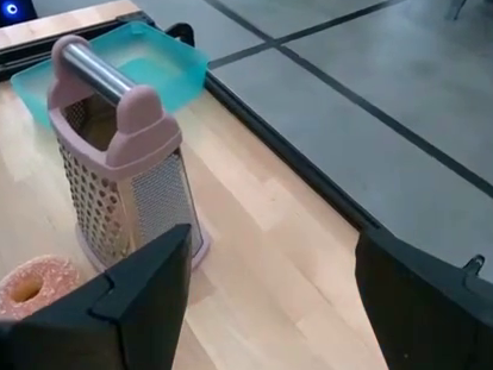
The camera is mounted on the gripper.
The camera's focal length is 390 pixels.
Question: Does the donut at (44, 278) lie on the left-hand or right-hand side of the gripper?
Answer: left

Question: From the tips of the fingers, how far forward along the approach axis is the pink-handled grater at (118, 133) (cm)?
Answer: 18.3

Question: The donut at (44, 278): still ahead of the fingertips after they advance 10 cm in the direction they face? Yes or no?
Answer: Yes

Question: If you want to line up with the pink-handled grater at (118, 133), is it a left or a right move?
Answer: left

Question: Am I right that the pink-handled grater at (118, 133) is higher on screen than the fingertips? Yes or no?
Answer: Yes

